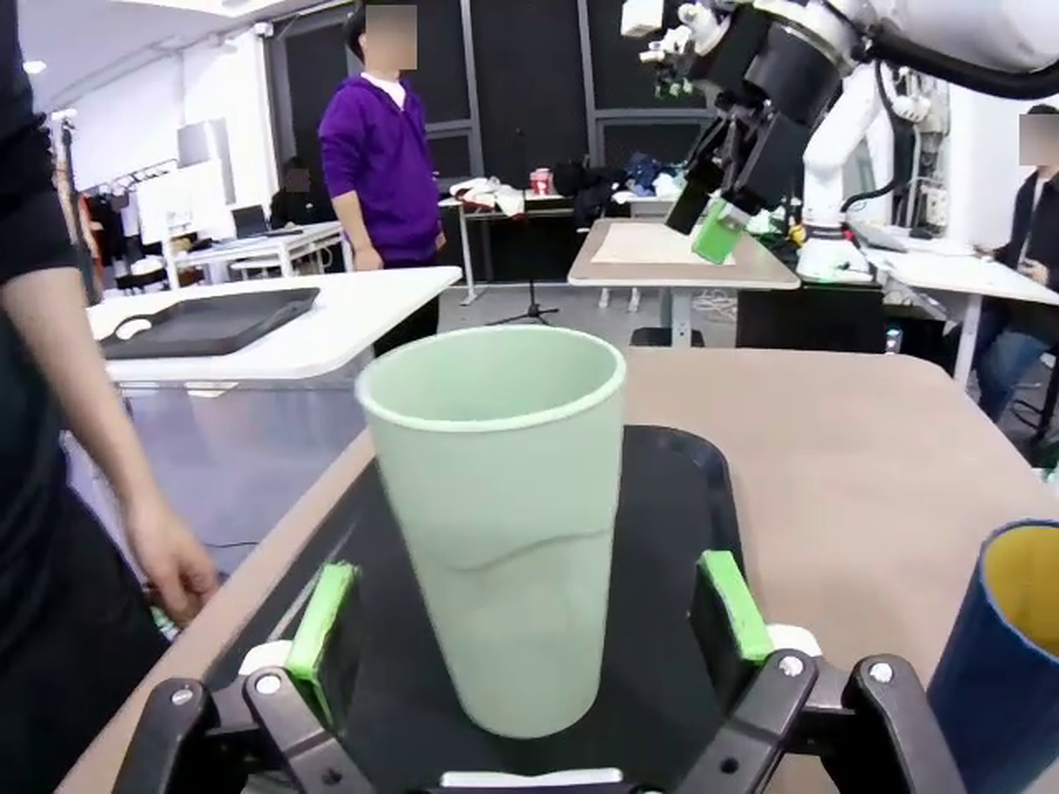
### So how far away from us is the mint-green tumbler in this picture? Round it.
Roughly 16 centimetres.

### What is the distance between the camera and the dark blue mug? Round it.
Roughly 13 centimetres.

### check: width of the mint-green tumbler < 20 centimetres?
Yes.

### What's the 3D distance the mint-green tumbler seen at (535, 447) to the tray seen at (222, 323)? Round it.
Roughly 91 centimetres.

